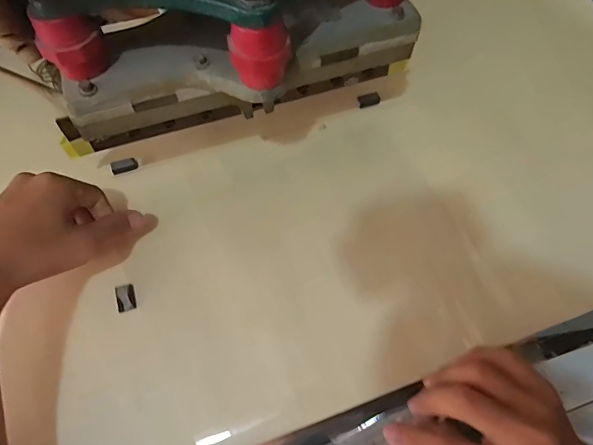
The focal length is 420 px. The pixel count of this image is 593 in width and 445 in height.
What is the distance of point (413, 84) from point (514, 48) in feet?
0.464

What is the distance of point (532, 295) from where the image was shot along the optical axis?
0.361 meters

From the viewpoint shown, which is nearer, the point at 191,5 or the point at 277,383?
the point at 191,5

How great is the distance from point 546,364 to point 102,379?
128.1cm

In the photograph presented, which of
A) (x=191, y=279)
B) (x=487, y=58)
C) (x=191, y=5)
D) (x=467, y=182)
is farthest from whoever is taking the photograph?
(x=487, y=58)

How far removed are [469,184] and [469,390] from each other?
20.0 cm

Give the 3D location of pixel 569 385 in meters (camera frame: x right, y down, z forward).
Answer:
(0.771, 0.462, 1.206)

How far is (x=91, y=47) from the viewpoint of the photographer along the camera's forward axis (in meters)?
0.273

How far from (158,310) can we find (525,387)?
278 millimetres

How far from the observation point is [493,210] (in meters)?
0.392

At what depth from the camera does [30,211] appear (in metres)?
0.292

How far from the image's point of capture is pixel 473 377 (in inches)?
11.20

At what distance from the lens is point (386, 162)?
1.367 feet

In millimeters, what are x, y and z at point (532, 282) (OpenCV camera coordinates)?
(203, 52, 367)

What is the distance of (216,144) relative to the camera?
0.431 metres

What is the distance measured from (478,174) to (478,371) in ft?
0.648

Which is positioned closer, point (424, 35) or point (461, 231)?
point (461, 231)

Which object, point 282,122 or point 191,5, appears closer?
point 191,5

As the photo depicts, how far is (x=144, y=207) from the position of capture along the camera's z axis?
39.4 cm

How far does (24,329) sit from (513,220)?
0.425m

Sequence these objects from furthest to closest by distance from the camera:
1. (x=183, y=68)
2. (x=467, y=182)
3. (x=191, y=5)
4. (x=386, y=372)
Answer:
(x=467, y=182), (x=386, y=372), (x=183, y=68), (x=191, y=5)

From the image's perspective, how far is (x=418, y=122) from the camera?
446mm

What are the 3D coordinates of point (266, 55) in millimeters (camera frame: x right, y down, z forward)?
(-19, -104, 262)
